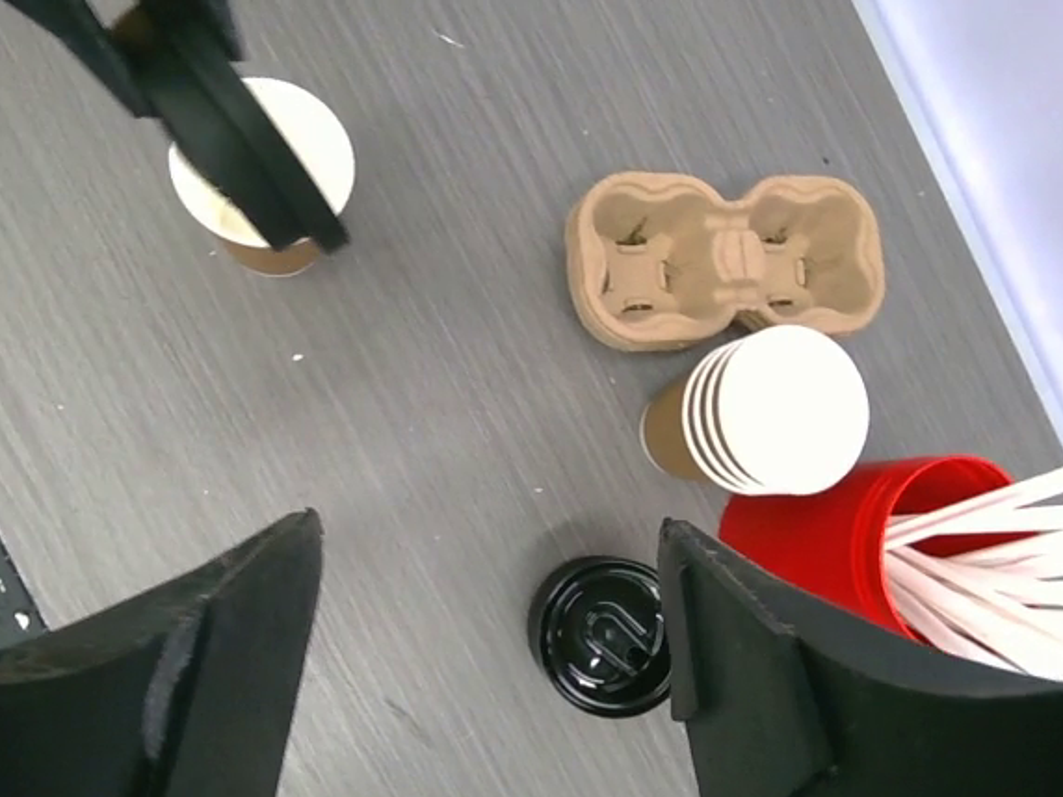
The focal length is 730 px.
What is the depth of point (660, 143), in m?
0.52
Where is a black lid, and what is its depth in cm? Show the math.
Position in the image: (595, 623)
Endpoints: (585, 557), (610, 715)
Apparent span = √((610 − 585)² + (715 − 557)²) = 160 px
Real span ≈ 8.8 cm
Depth = focal length × real span ÷ apparent span = 730 × 8.8 ÷ 160 = 40.2 cm
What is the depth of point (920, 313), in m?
0.56
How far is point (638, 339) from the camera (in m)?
0.43
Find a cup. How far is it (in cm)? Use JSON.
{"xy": [305, 121], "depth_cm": 36.8}
